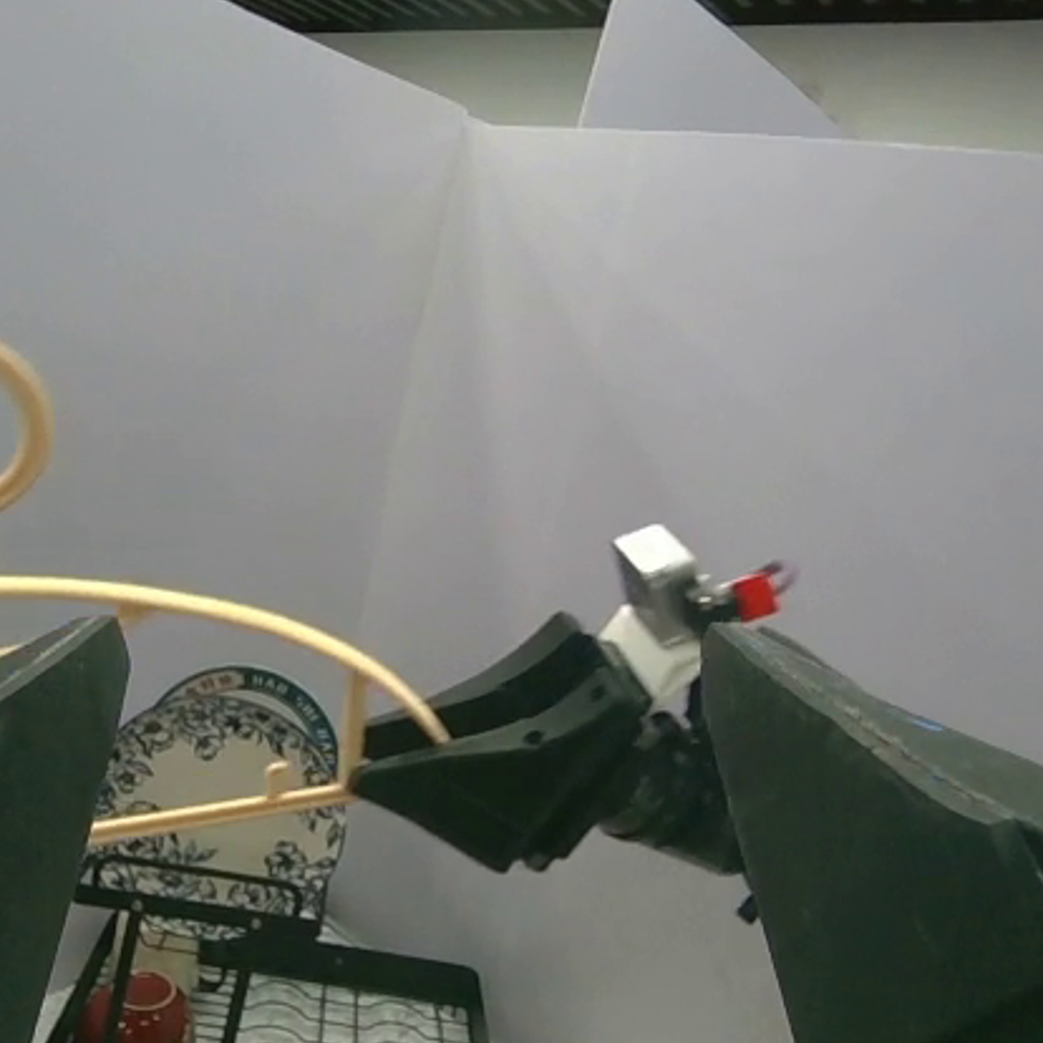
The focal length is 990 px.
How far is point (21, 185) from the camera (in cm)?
78.0
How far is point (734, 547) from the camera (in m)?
0.892
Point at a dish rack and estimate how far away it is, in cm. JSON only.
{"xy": [318, 1029], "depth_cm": 101.4}
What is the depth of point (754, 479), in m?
0.877
